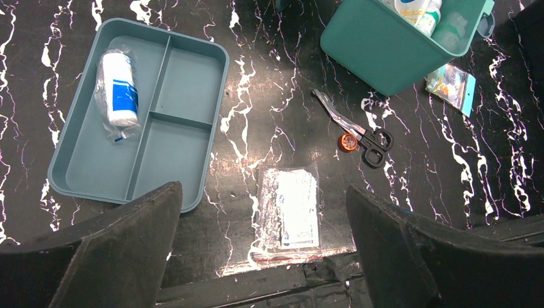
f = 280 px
If the robot turns its camera a little to the left, does the white bandage roll move toward the middle of the view?
(A) yes (B) no
Answer: A
With pixel columns counted from the left edge, is the blue-teal divided plastic tray at (102, 170)'s column minus the centre column positive or negative?
(A) negative (B) positive
Answer: A
Which direction in the picture, left or right, would the white bandage roll travel if it were pushed directly away from the gripper?
(A) right (B) left
Answer: B
